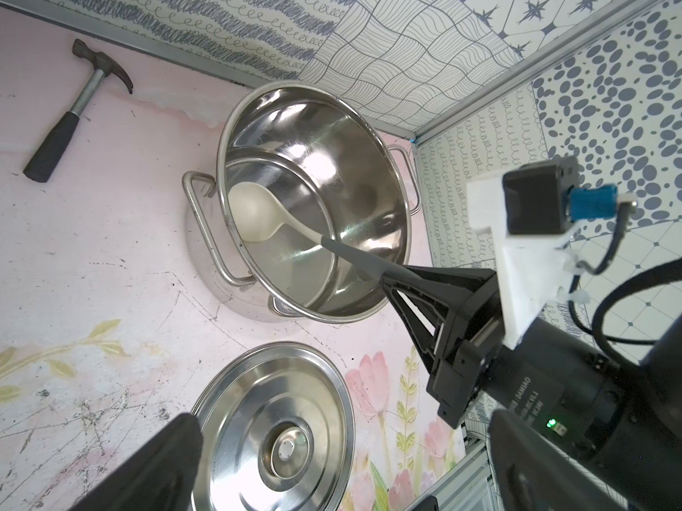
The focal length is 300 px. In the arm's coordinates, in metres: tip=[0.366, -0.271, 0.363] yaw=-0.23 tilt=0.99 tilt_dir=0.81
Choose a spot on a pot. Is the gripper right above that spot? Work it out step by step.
Pot: at (300, 145)
Going straight down, the gripper lands at: (163, 384)
Gap right in the picture ~ 0.116 m
Gap up in the picture ~ 0.317 m
Picture right, in the arm's axes = (cos(yaw), sin(yaw)) = (cos(-0.23), sin(-0.23)) = (0.974, -0.228)
Picture up, in the arm's axes = (-sin(yaw), cos(yaw)) = (0.228, 0.974)
Move = gap right * picture right + gap up * picture up = 0.116 * (0.974, -0.228) + 0.317 * (0.228, 0.974) = (0.185, 0.282) m
Goal = tip + move = (0.366, -0.271) + (0.185, 0.282) = (0.551, 0.011) m
Length of the move = sqrt(0.185**2 + 0.282**2) = 0.337 m
Lined up (within 0.02 m)? 0.337 >= 0.02, so no
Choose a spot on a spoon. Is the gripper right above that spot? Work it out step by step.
Spoon: at (258, 210)
Going straight down, the gripper lands at: (163, 384)
Gap right in the picture ~ 0.062 m
Gap up in the picture ~ 0.197 m
Picture right, in the arm's axes = (cos(yaw), sin(yaw)) = (cos(-0.23), sin(-0.23)) = (0.974, -0.228)
Picture up, in the arm's axes = (-sin(yaw), cos(yaw)) = (0.228, 0.974)
Move = gap right * picture right + gap up * picture up = 0.062 * (0.974, -0.228) + 0.197 * (0.228, 0.974) = (0.105, 0.178) m
Goal = tip + move = (0.366, -0.271) + (0.105, 0.178) = (0.471, -0.093) m
Length of the move = sqrt(0.105**2 + 0.178**2) = 0.207 m
Lined up (within 0.02 m)? 0.207 >= 0.02, so no
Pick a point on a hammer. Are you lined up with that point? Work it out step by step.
Hammer: at (45, 160)
Going straight down, the gripper lands at: (163, 384)
Gap right in the picture ~ -0.150 m
Gap up in the picture ~ 0.209 m
Picture right, in the arm's axes = (cos(yaw), sin(yaw)) = (cos(-0.23), sin(-0.23)) = (0.974, -0.228)
Picture up, in the arm's axes = (-sin(yaw), cos(yaw)) = (0.228, 0.974)
Move = gap right * picture right + gap up * picture up = -0.150 * (0.974, -0.228) + 0.209 * (0.228, 0.974) = (-0.098, 0.238) m
Goal = tip + move = (0.366, -0.271) + (-0.098, 0.238) = (0.268, -0.033) m
Length of the move = sqrt((-0.098)**2 + 0.238**2) = 0.257 m
Lined up (within 0.02 m)? 0.257 >= 0.02, so no
